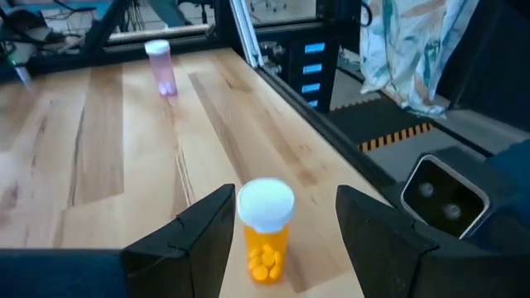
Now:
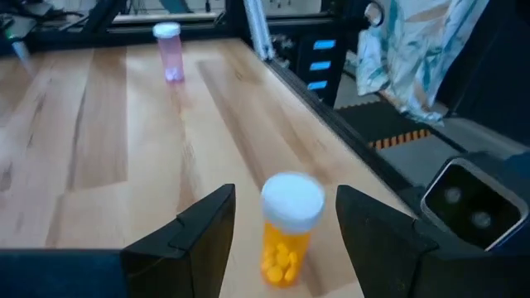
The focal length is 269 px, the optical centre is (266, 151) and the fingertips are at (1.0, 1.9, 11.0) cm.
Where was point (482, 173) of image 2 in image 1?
[449, 168]
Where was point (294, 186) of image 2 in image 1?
[268, 191]
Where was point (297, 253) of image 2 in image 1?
[280, 252]
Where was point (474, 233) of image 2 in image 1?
[447, 224]
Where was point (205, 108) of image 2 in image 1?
[197, 118]
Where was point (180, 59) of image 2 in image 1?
[171, 74]
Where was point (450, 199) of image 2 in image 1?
[424, 193]
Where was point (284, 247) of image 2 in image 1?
[269, 248]
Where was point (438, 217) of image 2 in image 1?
[414, 210]
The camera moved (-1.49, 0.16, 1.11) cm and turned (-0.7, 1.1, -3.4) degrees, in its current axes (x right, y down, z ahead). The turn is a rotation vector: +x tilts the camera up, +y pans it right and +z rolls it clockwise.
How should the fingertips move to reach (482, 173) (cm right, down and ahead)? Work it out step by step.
Match in image 1: (449, 168)
Lens distortion: small
Corrected for the turn = (449, 168) rotated by (0.7, -1.1, 3.4) degrees = (440, 175)
Shift in x = 440 - 482 = -42 px
Pixels from centre = 440 - 266 = 174 px
Depth = (focal length × move right - pixels from centre × move ahead) / shift = (269 × (-1.49) - 174 × 1.11) / (-42) = (-400.81 - 193.14) / (-42) = -593.95 / (-42) = 14.1 cm
Right of the camera ≈ 11.5 cm
Down from the camera ≈ 1.2 cm
Offset = (right, down, depth) - fingertips = (11.5, 1.2, 14.1) - (1.0, 1.9, 11.0) = (10.5, -0.7, 3.1) cm
Between the fingers? no
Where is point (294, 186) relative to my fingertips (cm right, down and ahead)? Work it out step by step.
Match in image 1: (268, 191)
Lens distortion: small
Corrected for the turn = (268, 191) rotated by (0.7, -1.1, 3.4) degrees = (261, 188)
Shift in x = 261 - 294 = -33 px
Pixels from centre = 261 - 266 = -5 px
Depth = (focal length × move right - pixels from centre × move ahead) / shift = (269 × (-1.49) - (-5) × 1.11) / (-33) = (-400.81 - (-5.55)) / (-33) = -395.26 / (-33) = 12.0 cm
Right of the camera = (x - centre x) × depth / focal length = (294 - 266) × 12.0 / 269 = 1.2 cm
Down from the camera = (y - centre y) × depth / focal length = (186 - 151) × 12.0 / 269 = 1.6 cm
Offset = (right, down, depth) - fingertips = (1.2, 1.6, 12.0) - (1.0, 1.9, 11.0) = (0.2, -0.3, 1.0) cm
Between the fingers? maybe
